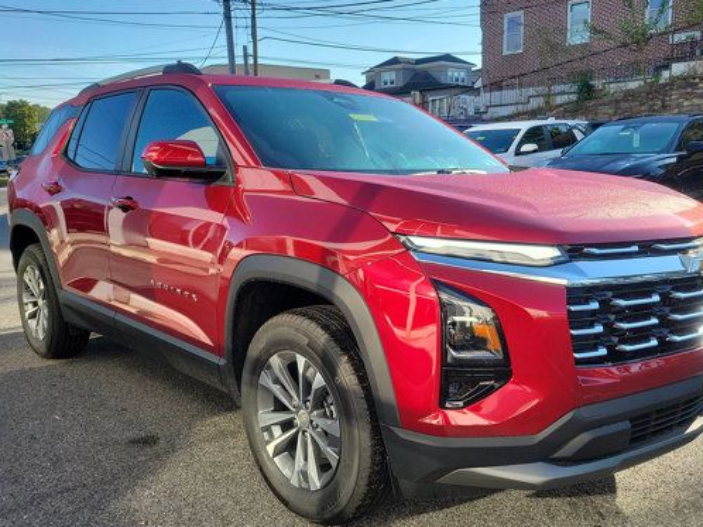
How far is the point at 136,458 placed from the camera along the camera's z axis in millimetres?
3438

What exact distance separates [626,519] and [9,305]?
6288 mm

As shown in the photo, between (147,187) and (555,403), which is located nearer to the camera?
(555,403)

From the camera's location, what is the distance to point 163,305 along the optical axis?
356cm

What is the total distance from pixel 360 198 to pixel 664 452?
1403 millimetres

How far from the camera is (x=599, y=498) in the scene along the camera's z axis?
114 inches

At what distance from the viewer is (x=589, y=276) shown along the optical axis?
7.35ft

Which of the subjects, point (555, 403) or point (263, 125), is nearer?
point (555, 403)

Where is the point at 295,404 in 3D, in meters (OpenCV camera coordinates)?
(-0.22, 0.57, 2.82)

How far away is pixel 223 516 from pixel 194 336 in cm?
87

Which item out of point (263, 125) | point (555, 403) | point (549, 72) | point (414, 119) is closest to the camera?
point (555, 403)

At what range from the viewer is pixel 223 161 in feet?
10.4

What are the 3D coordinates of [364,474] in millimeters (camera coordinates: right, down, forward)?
(48, 746, 2482)

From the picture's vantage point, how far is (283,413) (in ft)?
9.52

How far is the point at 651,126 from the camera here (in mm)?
10257

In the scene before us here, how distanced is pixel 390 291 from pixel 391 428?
465mm

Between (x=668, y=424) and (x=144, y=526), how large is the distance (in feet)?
6.67

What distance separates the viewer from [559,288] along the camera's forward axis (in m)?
2.20

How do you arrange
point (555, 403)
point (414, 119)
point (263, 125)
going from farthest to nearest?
point (414, 119) > point (263, 125) > point (555, 403)

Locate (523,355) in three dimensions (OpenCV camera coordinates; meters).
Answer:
(0.54, 0.29, 2.19)

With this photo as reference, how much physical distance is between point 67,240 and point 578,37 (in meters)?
28.6

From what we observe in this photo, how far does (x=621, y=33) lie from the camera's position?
27.2m
